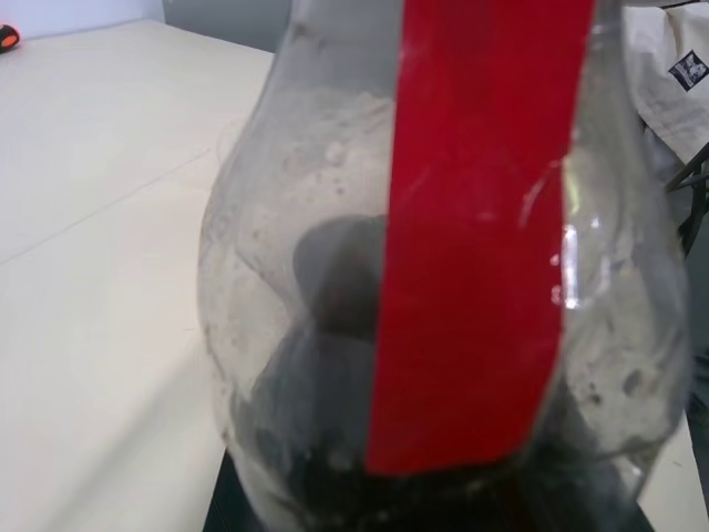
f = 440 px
Q1. How far does the spot at pixel column 58, row 477 lie from the point of view of this shot, in cm? Format: JSON
A1. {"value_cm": 18.2}

Q2. Depth to the spot at pixel column 468, row 334, please. (in cm) Format: JSON
A2. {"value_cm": 8.3}

Q3. Which one is closer up, the spot at pixel column 509, row 257 or the spot at pixel column 103, row 203? Format: JSON
A3. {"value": "spot at pixel column 509, row 257"}

Q4. How far does the camera sit from the spot at pixel column 102, row 486, in cm? Format: JSON
A4. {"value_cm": 18.2}

Q5. depth of the spot at pixel column 499, row 208
(in cm) Format: JSON
A5. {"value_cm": 9.6}

Q6. How far away from the viewer does the spot at pixel column 410, row 139 sit, in cm? Format: JSON
A6. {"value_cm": 10.3}

Q7. Give me the direct distance from the spot at pixel column 58, row 477 to the spot at pixel column 509, row 257. (in cm) Format: JSON
A7. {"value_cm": 20.2}

